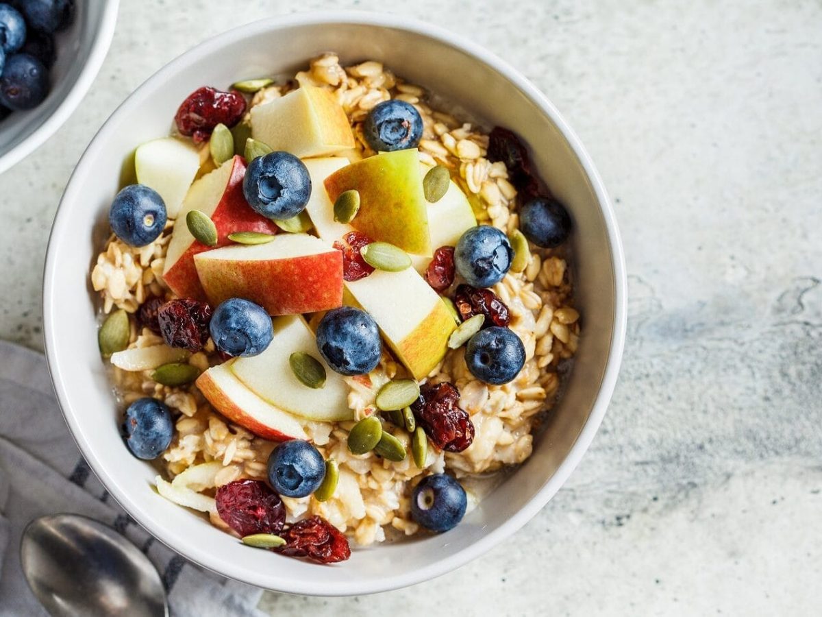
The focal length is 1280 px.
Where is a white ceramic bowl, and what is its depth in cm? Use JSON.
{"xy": [442, 78], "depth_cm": 32.1}
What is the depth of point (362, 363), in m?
0.289
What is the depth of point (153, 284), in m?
0.311
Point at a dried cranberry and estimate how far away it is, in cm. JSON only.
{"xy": [316, 541], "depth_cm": 30.6}
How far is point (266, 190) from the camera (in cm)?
29.1
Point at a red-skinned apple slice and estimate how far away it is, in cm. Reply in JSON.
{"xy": [223, 217], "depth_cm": 29.9}
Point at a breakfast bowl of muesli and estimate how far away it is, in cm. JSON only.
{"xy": [335, 301], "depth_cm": 29.4}
